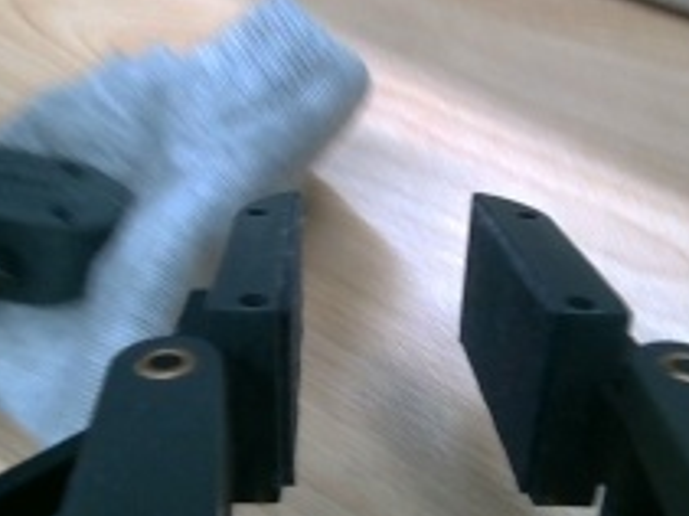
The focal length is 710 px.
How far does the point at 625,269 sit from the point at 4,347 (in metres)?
0.108

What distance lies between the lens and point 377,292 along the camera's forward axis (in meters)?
0.137

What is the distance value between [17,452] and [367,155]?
0.090m

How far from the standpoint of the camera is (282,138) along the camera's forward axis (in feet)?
0.344

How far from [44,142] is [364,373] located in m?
0.072

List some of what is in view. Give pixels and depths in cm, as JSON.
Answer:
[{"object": "sock", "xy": [174, 145], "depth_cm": 11.0}]

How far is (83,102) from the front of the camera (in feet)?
0.408

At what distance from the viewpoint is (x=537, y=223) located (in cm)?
9.1

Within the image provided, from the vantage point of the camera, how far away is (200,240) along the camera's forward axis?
0.331ft

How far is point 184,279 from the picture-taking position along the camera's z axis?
100mm

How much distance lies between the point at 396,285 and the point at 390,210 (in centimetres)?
1.8

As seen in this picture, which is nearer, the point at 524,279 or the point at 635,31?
the point at 524,279

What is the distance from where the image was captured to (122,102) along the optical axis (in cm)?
11.9

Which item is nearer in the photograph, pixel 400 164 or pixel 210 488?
pixel 210 488

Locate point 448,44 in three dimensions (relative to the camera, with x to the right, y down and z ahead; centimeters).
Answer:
(2.5, -5.1, 16.9)

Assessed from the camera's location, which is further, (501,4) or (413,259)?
(501,4)

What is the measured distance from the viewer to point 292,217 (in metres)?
0.093

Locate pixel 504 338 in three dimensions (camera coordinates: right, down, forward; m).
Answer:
(0.019, 0.009, 0.086)
